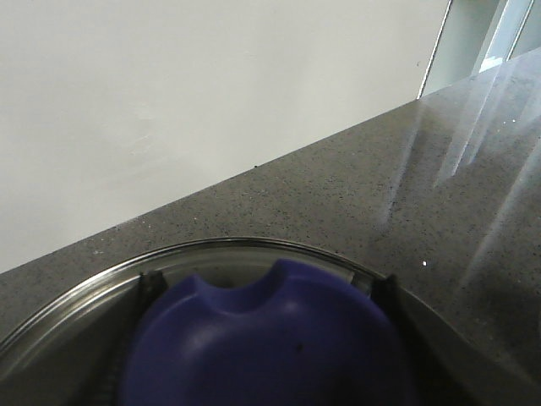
Comparing the spot at (488, 152) with the spot at (11, 271), the object at greater depth is the spot at (488, 152).
The photo places the spot at (101, 185) at a depth of 36 cm.
The extra depth of the spot at (401, 76) over the spot at (89, 194) is 26 cm.
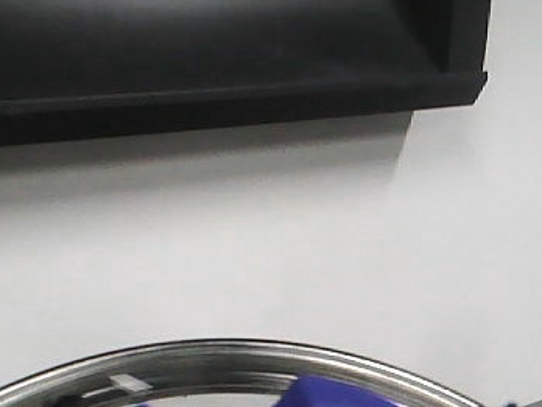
Comparing the spot at (363, 2) with the spot at (128, 360), the object at greater depth is the spot at (363, 2).
The photo places the spot at (533, 339) at a depth of 71 cm.
The extra depth of the spot at (407, 298) over the spot at (239, 223) is 9 cm.
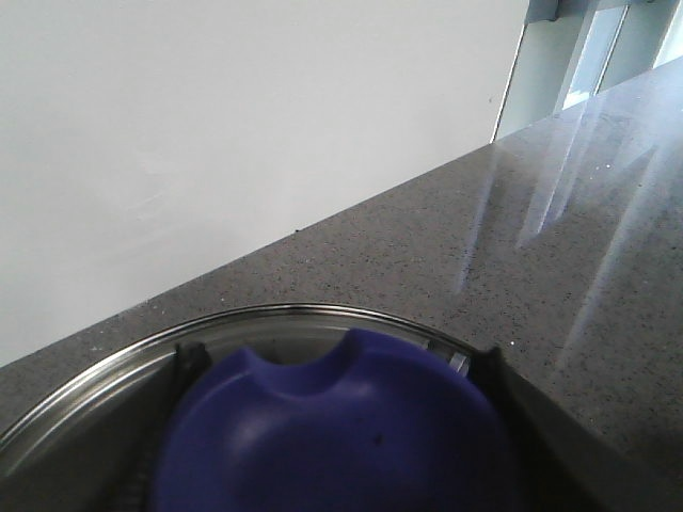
The photo places the spot at (29, 332) at a depth of 34 cm.
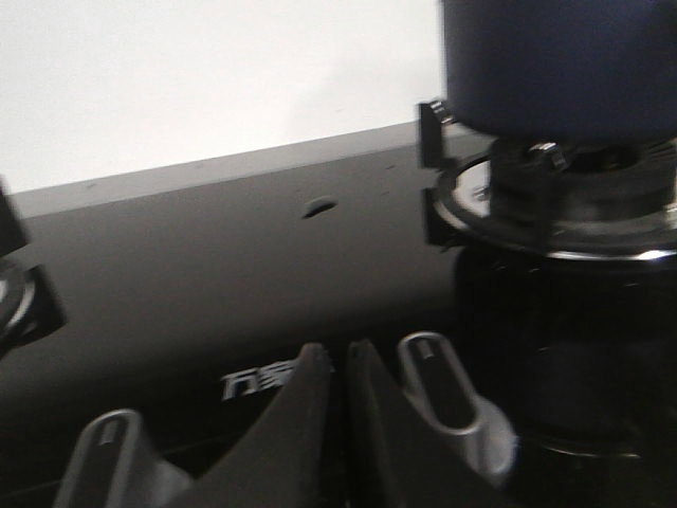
The photo places the spot at (399, 127) at a depth of 56 cm.
